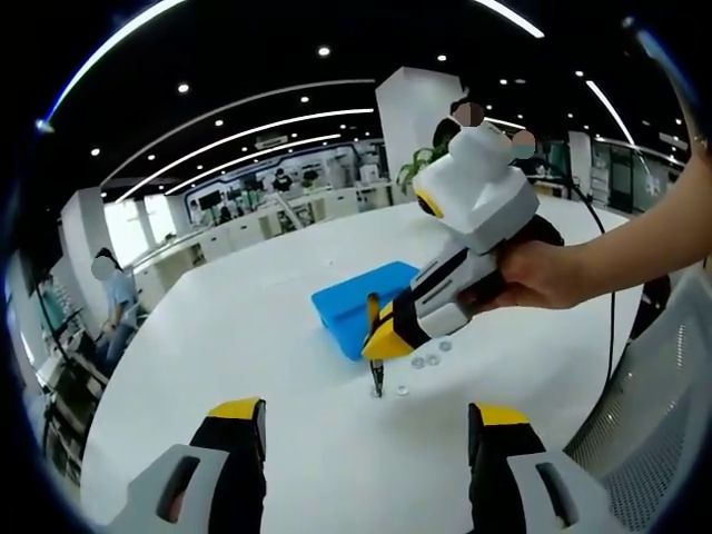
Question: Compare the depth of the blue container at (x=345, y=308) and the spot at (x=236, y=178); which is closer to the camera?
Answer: blue container at (x=345, y=308)

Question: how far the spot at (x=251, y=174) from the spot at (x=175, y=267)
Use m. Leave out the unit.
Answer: 2.90

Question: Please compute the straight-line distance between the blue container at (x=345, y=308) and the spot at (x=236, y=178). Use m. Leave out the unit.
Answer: 5.46

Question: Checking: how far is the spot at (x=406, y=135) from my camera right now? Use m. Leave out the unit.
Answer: 2.66

